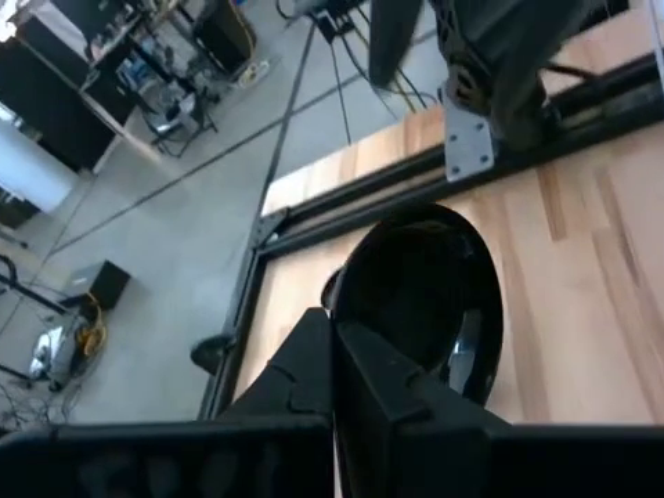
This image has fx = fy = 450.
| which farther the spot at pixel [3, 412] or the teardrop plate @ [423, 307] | The spot at pixel [3, 412]. |
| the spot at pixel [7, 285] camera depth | 2.80 m. |
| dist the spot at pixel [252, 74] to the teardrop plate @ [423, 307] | 4.52 m. |
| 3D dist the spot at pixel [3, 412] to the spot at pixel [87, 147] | 3.17 m. |
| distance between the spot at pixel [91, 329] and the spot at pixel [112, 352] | 0.38 m. |
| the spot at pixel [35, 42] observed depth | 4.29 m. |
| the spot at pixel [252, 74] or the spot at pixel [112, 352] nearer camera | The spot at pixel [112, 352]. |
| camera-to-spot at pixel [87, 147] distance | 4.84 m. |
